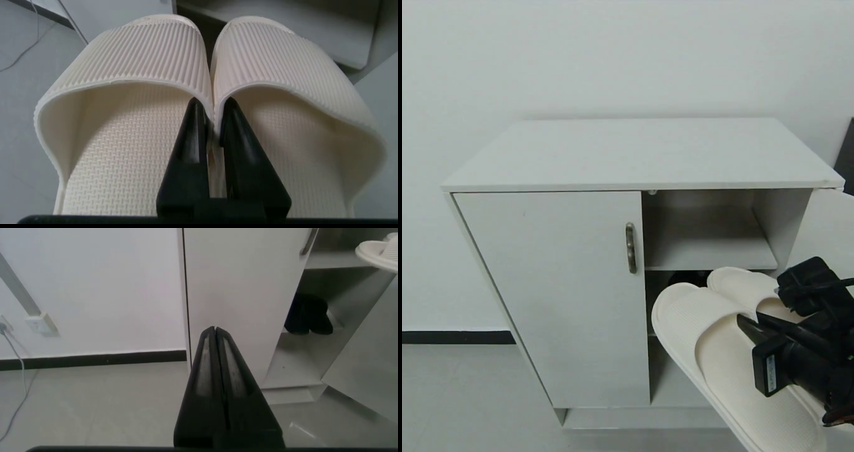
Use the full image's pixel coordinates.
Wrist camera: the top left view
How far would I have to move to get from the point at (x=24, y=48) to the point at (x=13, y=60) in a straight line? Answer in metres.
Answer:
0.09 meters
Distance from camera: which is greater, the point at (x=37, y=57) or the point at (x=19, y=126)?
Answer:
the point at (x=37, y=57)
Which of the point at (x=49, y=69) and the point at (x=12, y=160) is at the front, depth-wise?
Answer:
the point at (x=12, y=160)
Need depth of the point at (x=22, y=187) from the camera. Answer in metres.
Answer:
0.80 meters
How long would a straight line from the point at (x=22, y=187) to the point at (x=49, y=69) be? Answer in metres.
Answer:
0.56 meters
